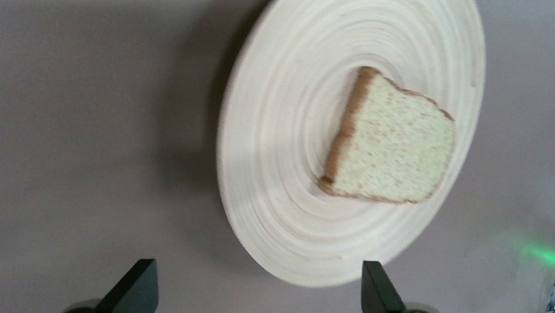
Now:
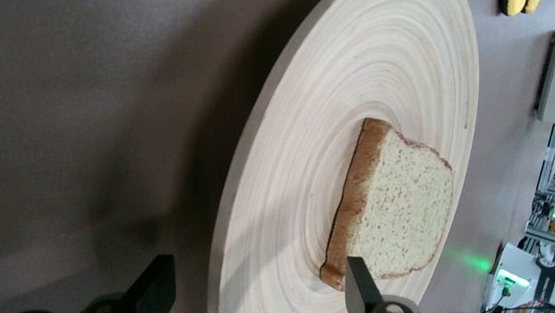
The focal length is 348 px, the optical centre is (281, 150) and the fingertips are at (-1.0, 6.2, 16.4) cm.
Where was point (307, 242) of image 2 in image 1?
[306, 155]
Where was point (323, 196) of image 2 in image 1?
[321, 123]
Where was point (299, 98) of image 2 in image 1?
[286, 41]
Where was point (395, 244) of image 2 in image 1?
[387, 173]
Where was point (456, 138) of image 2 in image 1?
[464, 95]
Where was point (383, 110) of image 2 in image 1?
[381, 62]
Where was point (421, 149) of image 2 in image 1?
[415, 96]
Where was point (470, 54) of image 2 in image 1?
[470, 17]
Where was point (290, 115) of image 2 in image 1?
[279, 50]
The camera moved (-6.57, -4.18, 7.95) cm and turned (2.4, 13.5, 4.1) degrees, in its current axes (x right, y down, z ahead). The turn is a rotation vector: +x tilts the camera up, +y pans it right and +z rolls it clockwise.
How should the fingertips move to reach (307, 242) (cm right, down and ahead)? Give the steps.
In image 1: (306, 155)
Lens distortion: small
With the camera's turn undone = (306, 155) rotated by (-2.4, -13.5, -4.1) degrees = (224, 171)
Shift in x = 224 - 307 = -83 px
Pixels from centre = 224 - 281 = -57 px
Depth = (focal length * move right - pixels from centre * move ahead) / shift = (348 * (-6.57) - (-57) * 7.95) / (-83) = (-2286.36 - (-453.15)) / (-83) = -1833.21 / (-83) = 22.1 cm
Right of the camera = (x - centre x) * depth / focal length = (307 - 281) * 22.1 / 348 = 1.7 cm
Down from the camera = (y - centre y) * depth / focal length = (242 - 150) * 22.1 / 348 = 5.8 cm
From the fingertips = (right, down, depth) - fingertips = (1.7, 5.8, 22.1) - (-1.0, 6.2, 16.4) = (2.7, -0.4, 5.7) cm
Is that point where the fingertips would close? no
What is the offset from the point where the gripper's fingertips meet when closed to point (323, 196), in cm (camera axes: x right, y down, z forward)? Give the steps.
In image 1: (321, 123)
Lens distortion: small
With the camera's turn undone = (321, 123) rotated by (-2.4, -13.5, -4.1) degrees = (237, 138)
Shift in x = 237 - 323 = -86 px
Pixels from centre = 237 - 281 = -44 px
Depth = (focal length * move right - pixels from centre * move ahead) / shift = (348 * (-6.57) - (-44) * 7.95) / (-86) = (-2286.36 - (-349.8)) / (-86) = -1936.56 / (-86) = 22.5 cm
Right of the camera = (x - centre x) * depth / focal length = (323 - 281) * 22.5 / 348 = 2.7 cm
Down from the camera = (y - centre y) * depth / focal length = (196 - 150) * 22.5 / 348 = 3.0 cm
From the fingertips = (right, down, depth) - fingertips = (2.7, 3.0, 22.5) - (-1.0, 6.2, 16.4) = (3.7, -3.2, 6.1) cm
Is that point where the fingertips would close? no
